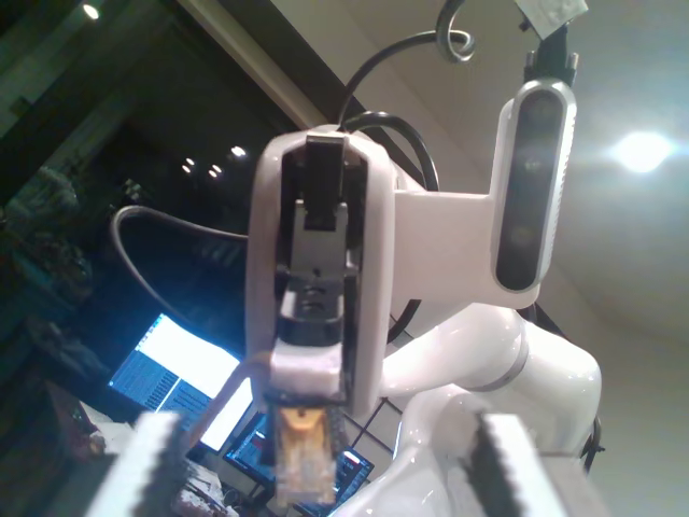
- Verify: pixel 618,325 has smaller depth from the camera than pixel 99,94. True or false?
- False.
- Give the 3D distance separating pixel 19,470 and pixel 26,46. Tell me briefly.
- Around 5.6 ft.
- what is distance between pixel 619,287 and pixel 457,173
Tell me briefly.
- Close to 3.3 ft.
